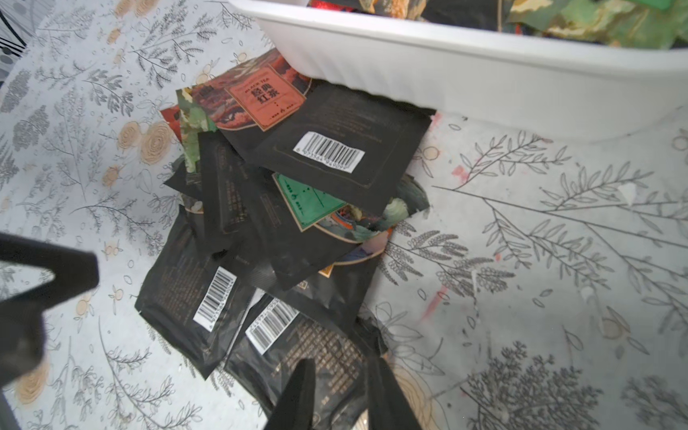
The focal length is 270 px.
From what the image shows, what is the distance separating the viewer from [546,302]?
0.402ft

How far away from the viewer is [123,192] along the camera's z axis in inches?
9.25

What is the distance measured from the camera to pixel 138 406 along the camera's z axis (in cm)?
17.7

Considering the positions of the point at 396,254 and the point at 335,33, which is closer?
the point at 335,33

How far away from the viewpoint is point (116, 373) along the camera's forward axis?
0.622 ft

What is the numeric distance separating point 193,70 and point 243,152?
0.450 ft

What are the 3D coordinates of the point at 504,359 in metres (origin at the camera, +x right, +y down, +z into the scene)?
(0.072, 0.061, 0.122)

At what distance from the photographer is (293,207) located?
5.62 inches

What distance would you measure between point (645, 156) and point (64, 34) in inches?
22.80

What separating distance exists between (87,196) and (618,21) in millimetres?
380

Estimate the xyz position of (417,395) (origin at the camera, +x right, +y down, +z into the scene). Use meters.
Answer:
(0.035, 0.081, 0.130)

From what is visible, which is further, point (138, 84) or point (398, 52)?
point (138, 84)

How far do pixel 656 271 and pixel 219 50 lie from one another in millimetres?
313

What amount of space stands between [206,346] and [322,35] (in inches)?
7.11

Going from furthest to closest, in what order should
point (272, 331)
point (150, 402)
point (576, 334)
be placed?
point (150, 402) > point (272, 331) > point (576, 334)

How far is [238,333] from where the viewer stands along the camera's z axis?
0.524 ft

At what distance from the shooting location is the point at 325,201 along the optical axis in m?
0.142

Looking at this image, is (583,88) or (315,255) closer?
(583,88)

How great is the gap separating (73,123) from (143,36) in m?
0.116

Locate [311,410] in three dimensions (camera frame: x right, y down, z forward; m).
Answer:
(-0.010, 0.055, 0.081)

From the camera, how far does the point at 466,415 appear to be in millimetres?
121

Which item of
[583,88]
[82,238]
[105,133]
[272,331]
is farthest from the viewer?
[105,133]

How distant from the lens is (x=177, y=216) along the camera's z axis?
208 mm
